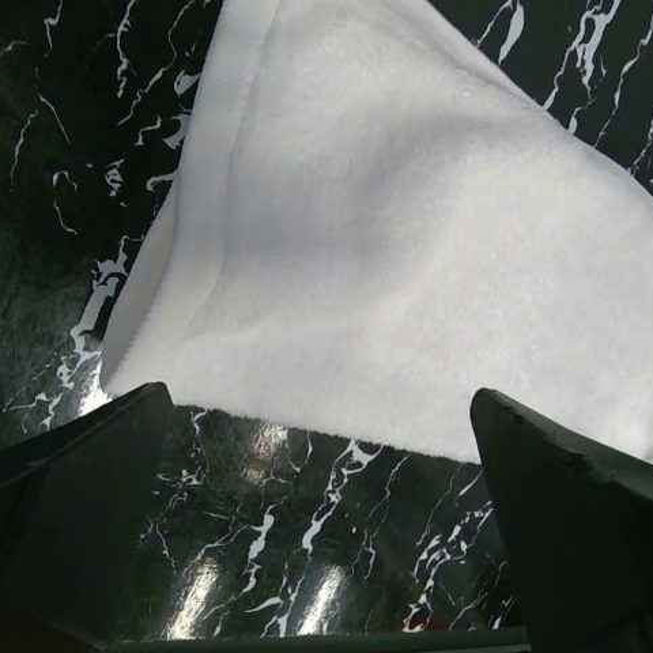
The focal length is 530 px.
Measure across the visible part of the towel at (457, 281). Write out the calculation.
Real span ≈ 20.7 cm
Endpoints: (425, 454), (498, 69)
Apparent span = √((498 − 425)² + (454 − 69)²) = 392 px
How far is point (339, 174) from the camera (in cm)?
21.7
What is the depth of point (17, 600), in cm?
7.6
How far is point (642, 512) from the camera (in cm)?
7.1
